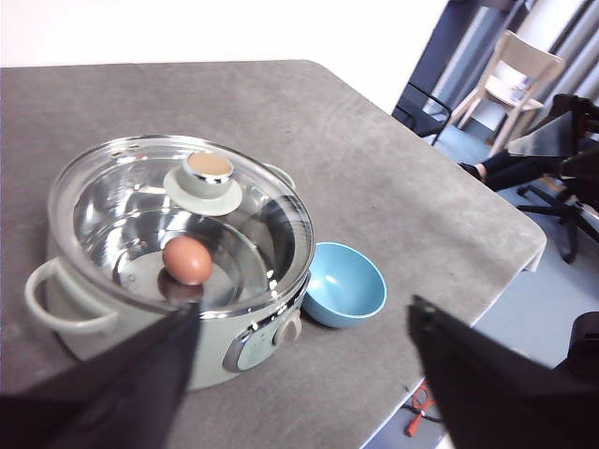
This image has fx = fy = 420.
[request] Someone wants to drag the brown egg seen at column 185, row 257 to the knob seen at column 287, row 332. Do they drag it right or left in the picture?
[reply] Right
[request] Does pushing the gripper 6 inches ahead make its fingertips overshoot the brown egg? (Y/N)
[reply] N
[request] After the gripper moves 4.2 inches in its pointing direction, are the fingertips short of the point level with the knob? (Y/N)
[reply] Y
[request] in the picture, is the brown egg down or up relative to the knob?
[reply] Up
